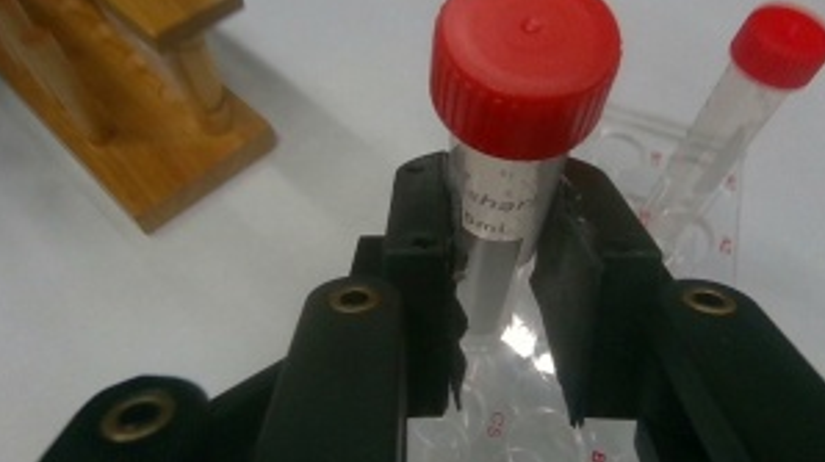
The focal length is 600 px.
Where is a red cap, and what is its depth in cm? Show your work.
Pixel: (524, 34)
Edge pixels: (433, 63), (615, 63)
Span in pixels = 615 - 433 = 182 px
True span: about 1.6 cm
Depth = focal length * true span / span in pixels = 600 * 1.6 / 182 = 5.3 cm
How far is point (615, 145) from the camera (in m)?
0.195
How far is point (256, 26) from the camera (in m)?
0.326
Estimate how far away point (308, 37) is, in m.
0.322
